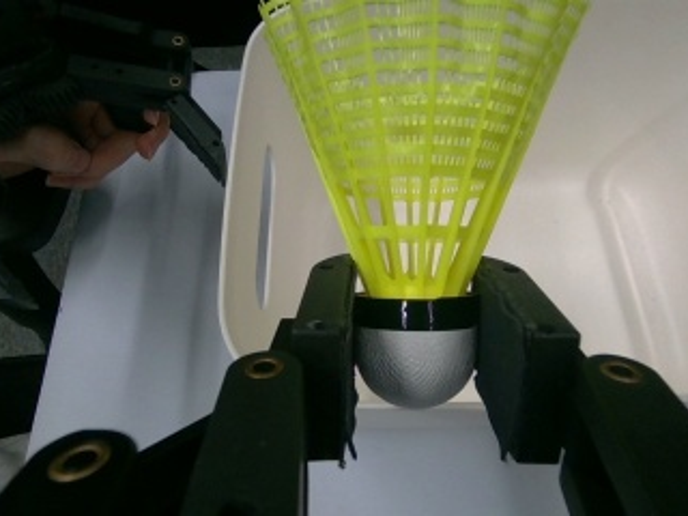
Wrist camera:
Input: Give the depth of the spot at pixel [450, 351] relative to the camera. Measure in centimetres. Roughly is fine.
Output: 9 cm
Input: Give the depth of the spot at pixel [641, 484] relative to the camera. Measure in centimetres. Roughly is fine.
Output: 5 cm
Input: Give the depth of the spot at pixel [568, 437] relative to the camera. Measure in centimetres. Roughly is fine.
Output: 7 cm
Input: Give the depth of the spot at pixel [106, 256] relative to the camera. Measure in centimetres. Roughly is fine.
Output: 33 cm
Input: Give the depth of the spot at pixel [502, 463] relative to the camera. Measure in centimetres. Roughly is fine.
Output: 26 cm
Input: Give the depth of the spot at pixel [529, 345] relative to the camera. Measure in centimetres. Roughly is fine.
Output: 7 cm
